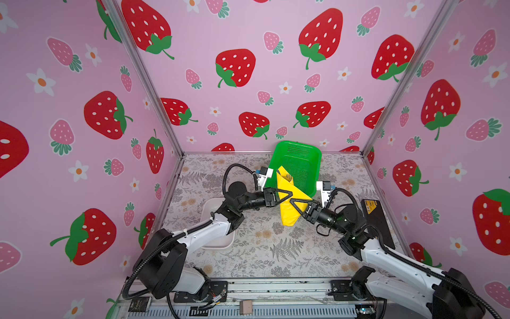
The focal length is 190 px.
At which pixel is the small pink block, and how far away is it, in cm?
(245, 306), 70.2 cm
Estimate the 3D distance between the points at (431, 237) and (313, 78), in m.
0.81
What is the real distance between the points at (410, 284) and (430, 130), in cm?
61.8
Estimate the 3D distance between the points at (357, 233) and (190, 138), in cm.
102.9
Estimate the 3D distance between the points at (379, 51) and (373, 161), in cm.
62.5
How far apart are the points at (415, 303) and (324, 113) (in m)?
0.88
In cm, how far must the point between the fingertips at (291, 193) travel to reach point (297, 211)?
6.7
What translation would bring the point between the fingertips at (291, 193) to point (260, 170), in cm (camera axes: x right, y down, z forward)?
-10.9, -8.5, 0.6
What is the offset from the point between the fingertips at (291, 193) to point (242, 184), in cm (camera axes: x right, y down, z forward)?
-16.6, -3.9, -7.8
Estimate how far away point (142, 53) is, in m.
0.83
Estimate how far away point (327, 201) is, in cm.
65.9
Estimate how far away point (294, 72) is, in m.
0.91
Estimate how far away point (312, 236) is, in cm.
90.0
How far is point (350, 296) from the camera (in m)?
0.74
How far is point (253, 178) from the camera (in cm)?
68.4
